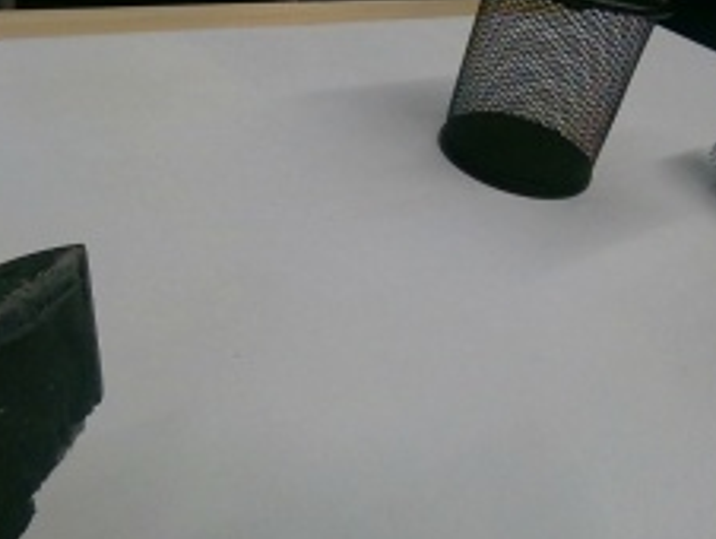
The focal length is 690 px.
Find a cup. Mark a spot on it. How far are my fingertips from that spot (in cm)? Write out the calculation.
Where the fingertips would meet: at (429, 270), depth ≈ 11.4 cm
Cup: at (568, 11), depth ≈ 28.9 cm
Ahead = object depth - fingertip depth = 28.9 - 11.4 = 17.5 cm
Right of the fingertips ≈ 7.4 cm
Down from the fingertips ≈ -9.8 cm
Straight-line distance = √(ahead² + right² + down²) = √(17.5² + 7.4² + (-9.8)²) = 21.4 cm
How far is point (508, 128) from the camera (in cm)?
32.4
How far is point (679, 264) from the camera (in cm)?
31.9
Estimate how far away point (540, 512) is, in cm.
19.3
